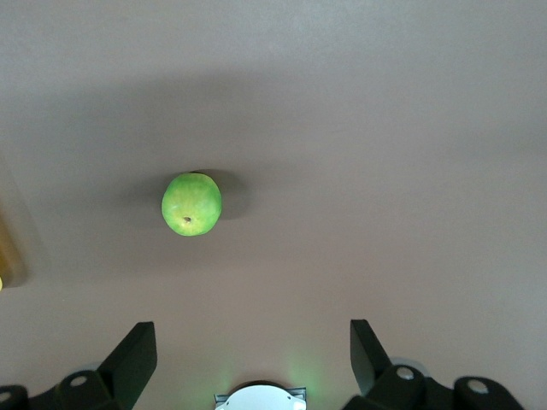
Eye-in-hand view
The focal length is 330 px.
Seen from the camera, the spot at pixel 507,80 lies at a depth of 42.1cm.
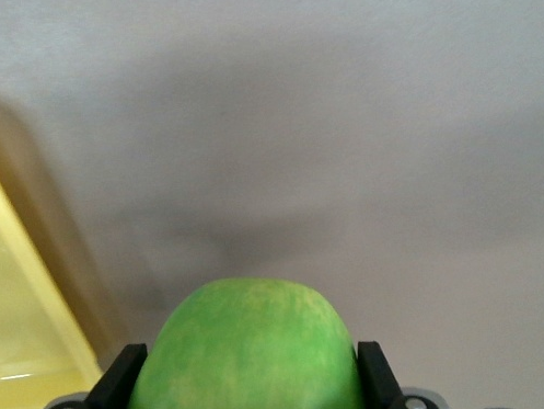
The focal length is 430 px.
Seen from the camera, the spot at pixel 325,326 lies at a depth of 13.3cm.
